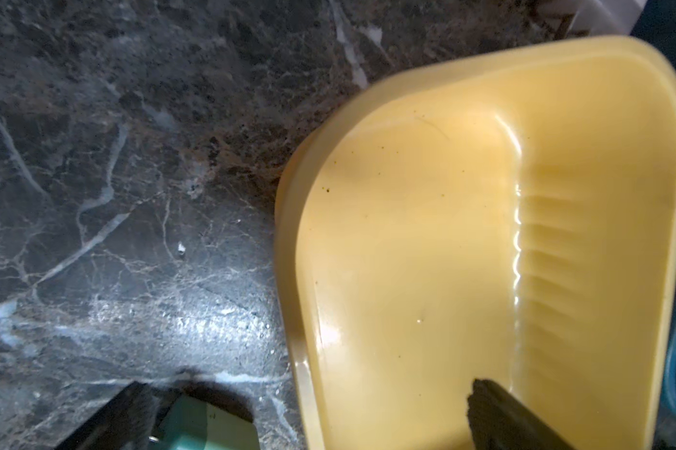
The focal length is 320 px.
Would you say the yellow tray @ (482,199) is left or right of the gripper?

right

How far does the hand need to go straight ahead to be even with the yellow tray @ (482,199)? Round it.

10 cm

